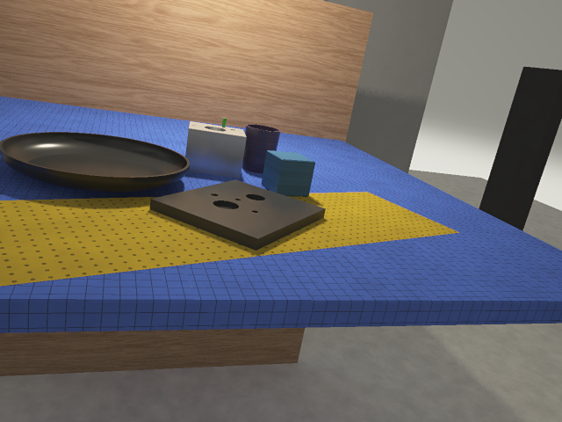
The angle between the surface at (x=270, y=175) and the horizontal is 90 deg.
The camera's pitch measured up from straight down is 73 deg.
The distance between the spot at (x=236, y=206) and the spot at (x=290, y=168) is 152 mm.
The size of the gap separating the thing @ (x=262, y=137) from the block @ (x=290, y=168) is 72 mm.
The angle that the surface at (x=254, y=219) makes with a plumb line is 90 deg.
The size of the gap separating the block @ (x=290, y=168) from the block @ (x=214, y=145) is 43 mm.
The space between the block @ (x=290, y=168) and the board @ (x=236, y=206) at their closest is 29 mm.
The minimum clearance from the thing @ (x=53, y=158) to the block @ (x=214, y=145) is 18 mm.
